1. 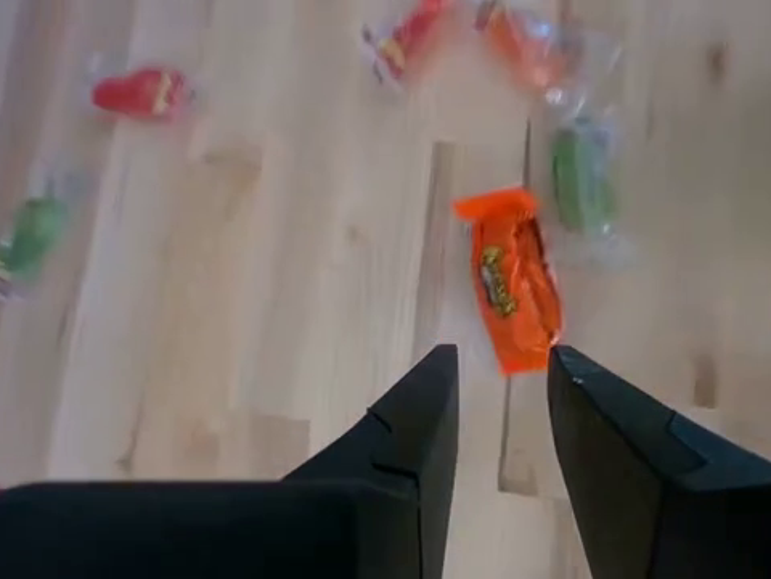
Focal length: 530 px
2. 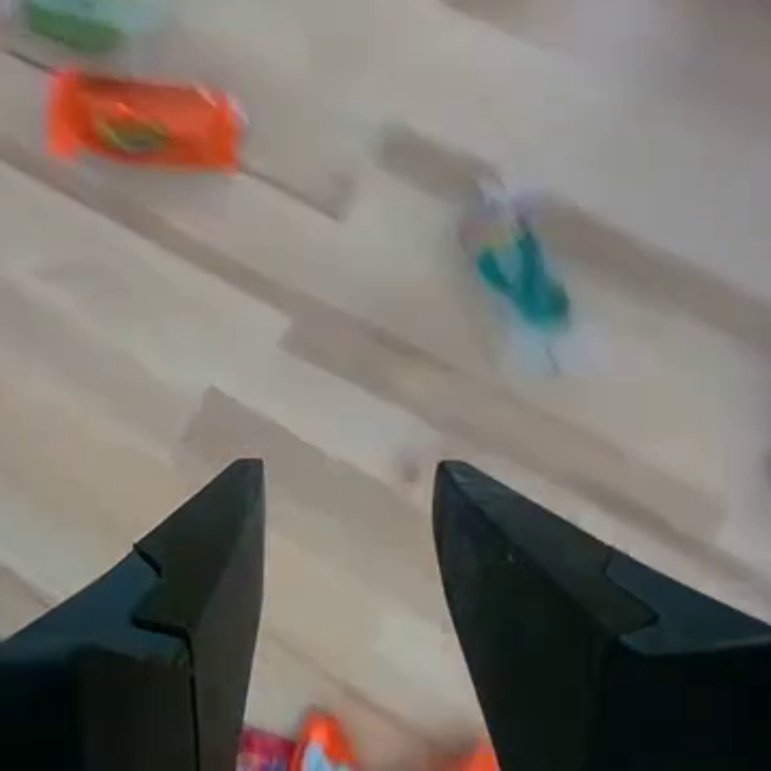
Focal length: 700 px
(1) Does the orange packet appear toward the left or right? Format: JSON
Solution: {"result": "left"}
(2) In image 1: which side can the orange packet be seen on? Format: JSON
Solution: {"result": "right"}
